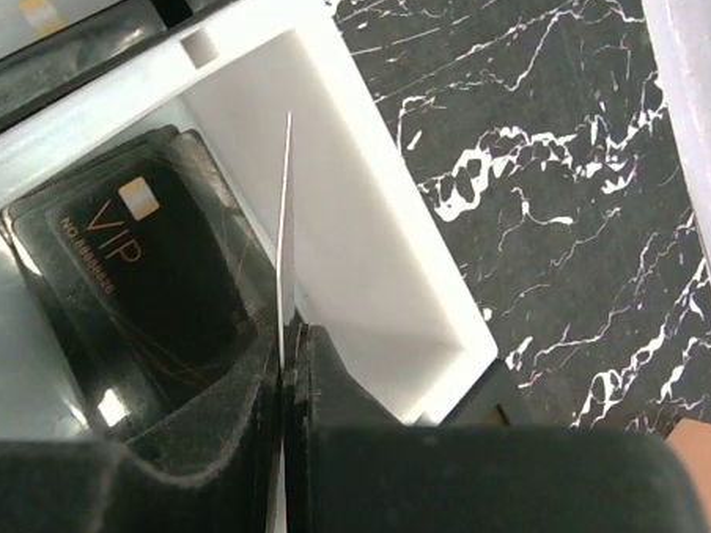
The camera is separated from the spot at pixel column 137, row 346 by 18 centimeters.
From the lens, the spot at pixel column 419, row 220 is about 16 centimeters away.
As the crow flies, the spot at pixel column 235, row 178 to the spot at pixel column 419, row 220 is 7 centimeters.
